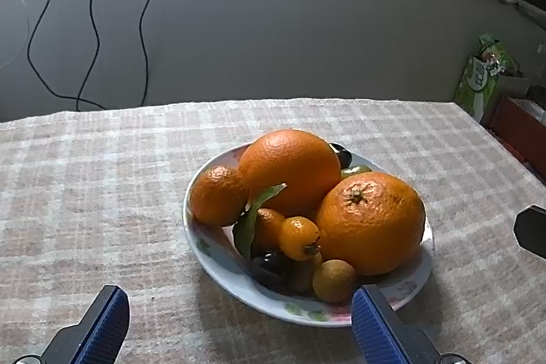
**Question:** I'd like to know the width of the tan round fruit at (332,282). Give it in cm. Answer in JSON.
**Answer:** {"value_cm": 2.6}

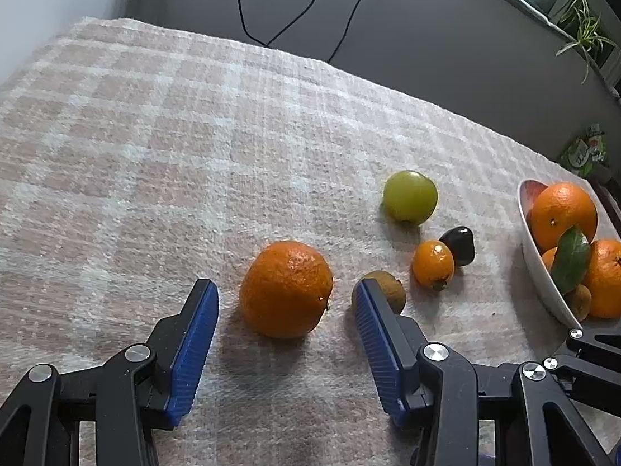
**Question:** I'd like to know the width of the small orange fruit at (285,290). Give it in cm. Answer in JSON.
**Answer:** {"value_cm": 3.2}

